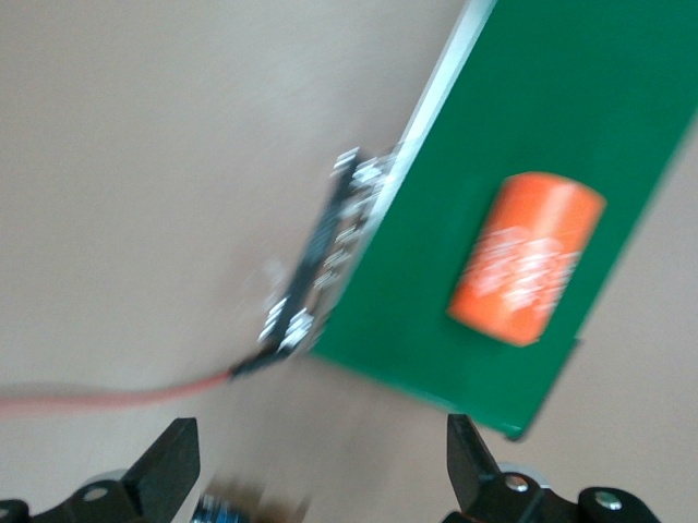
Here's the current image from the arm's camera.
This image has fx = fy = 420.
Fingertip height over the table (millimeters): 145
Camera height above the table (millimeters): 298
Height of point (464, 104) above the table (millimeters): 67
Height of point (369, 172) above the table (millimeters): 36
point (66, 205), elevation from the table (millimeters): 0
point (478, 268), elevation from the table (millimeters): 76
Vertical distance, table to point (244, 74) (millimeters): 0
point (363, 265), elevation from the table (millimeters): 67
